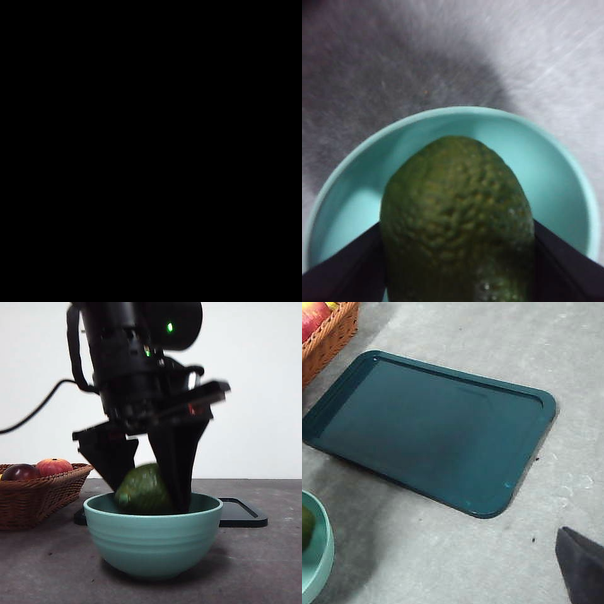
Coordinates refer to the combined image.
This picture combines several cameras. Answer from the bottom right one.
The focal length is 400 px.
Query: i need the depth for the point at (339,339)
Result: The camera is 545 millimeters from the point at (339,339).
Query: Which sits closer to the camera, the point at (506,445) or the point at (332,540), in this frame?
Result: The point at (332,540) is nearer the lens.
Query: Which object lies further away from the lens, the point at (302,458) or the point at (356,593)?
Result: Farther: the point at (302,458)
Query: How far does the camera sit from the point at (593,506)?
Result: It's 372 millimeters away.
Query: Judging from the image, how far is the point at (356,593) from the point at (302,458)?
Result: ~178 millimeters
